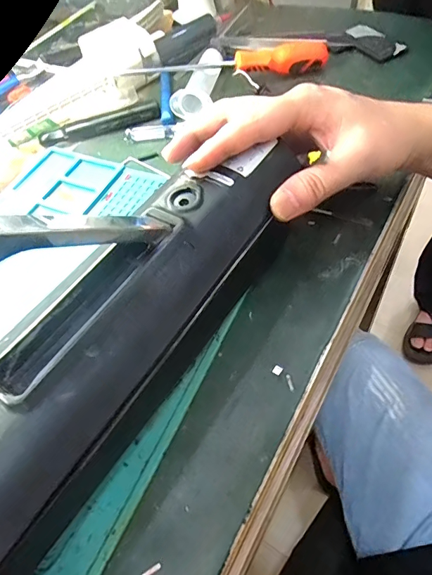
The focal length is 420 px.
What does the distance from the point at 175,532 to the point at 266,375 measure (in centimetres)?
9.7

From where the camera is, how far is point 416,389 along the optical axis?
492 mm

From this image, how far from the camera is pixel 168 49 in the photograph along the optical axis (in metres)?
0.487

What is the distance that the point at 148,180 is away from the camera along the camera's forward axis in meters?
0.373

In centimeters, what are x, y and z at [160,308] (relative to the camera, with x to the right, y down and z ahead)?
(-2.8, 1.0, 21.0)

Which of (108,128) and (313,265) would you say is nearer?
(313,265)

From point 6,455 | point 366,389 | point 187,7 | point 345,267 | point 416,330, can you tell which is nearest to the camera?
point 6,455

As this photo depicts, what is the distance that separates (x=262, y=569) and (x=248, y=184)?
0.843m

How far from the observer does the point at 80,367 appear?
18.8 centimetres

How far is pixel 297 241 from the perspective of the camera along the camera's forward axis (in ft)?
1.034

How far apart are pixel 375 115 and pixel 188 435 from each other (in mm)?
222

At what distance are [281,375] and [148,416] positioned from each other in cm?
8.3

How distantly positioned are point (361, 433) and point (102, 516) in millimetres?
354

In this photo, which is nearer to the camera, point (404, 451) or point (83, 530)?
point (83, 530)

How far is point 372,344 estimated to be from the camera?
1.733 feet

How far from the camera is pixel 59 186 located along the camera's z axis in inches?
14.90

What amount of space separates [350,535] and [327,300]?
0.362 metres

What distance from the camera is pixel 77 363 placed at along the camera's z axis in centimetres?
18.8

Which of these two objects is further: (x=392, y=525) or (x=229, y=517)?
(x=392, y=525)

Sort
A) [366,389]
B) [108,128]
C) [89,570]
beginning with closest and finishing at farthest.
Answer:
[89,570]
[108,128]
[366,389]

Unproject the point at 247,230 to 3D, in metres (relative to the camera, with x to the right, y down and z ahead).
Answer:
(0.018, -0.033, 0.241)

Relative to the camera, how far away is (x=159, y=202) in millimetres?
238

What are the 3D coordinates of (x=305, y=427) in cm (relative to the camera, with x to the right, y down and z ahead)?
(8.1, 12.7, 38.0)
